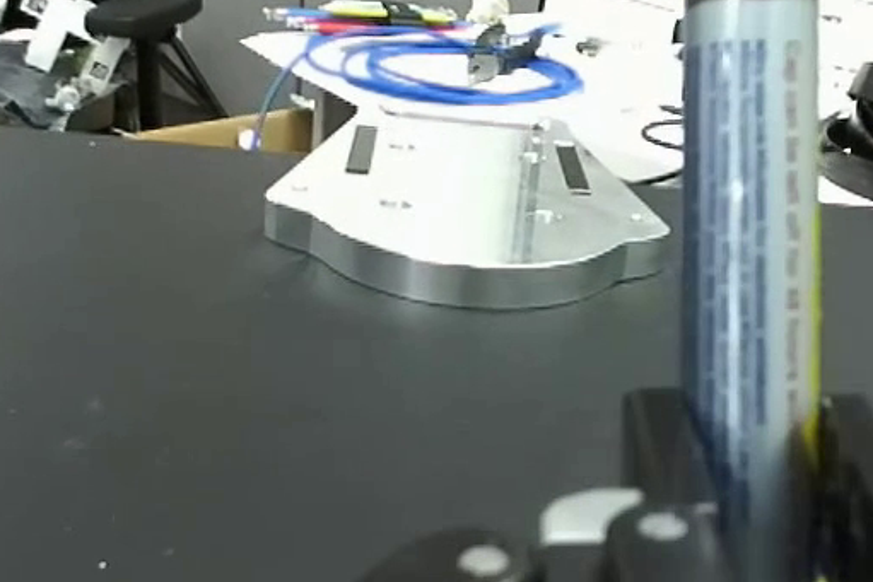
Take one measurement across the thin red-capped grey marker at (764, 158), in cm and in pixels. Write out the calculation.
Real size ≈ 1.7 cm
Endpoints: (685, 158), (819, 158)
Size in pixels = 819 − 685 = 134 px
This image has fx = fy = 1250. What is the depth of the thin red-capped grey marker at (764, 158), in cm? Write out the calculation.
Distance = focal length × real size ÷ size in pixels = 1250 × 1.7 ÷ 134 = 15.9 cm
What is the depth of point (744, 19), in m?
0.154
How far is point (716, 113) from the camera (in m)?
0.156
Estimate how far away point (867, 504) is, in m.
0.143
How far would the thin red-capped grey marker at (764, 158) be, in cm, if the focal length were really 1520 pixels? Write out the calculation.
Distance = focal length × real size ÷ size in pixels = 1520 × 1.7 ÷ 134 = 19.3 cm
